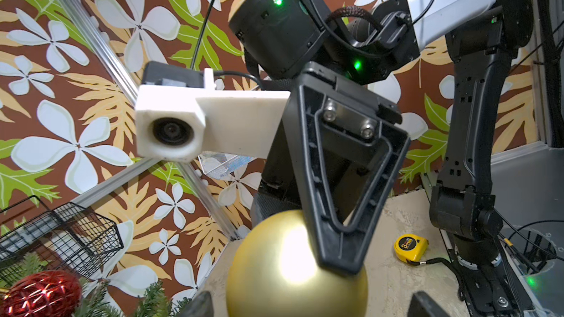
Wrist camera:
- If the two objects were slid sideways until they lined up along the camera's line of sight, which would be blocked from view, the gold bauble at pixel (296, 305) or the red bauble at pixel (41, 301)?
- the red bauble
- Starting from the middle of the photo, should the arm slide right or left to avoid the yellow tape measure?
- left
- Which of the red bauble at pixel (41, 301) or the gold bauble at pixel (296, 305) could the wrist camera touch with a longer straight move?
- the red bauble
- Someone faces the lens and wants the yellow tape measure. Starting from the gold bauble at pixel (296, 305), which way should they reach, their right or left?
- left
- Which way, left or right, should the robot turn its wrist to bring the red bauble at pixel (41, 301) to the middle of the picture?
- left
- If this photo were mirrored horizontally, which would appear on the right, the red bauble at pixel (41, 301) or the gold bauble at pixel (296, 305)?
- the red bauble
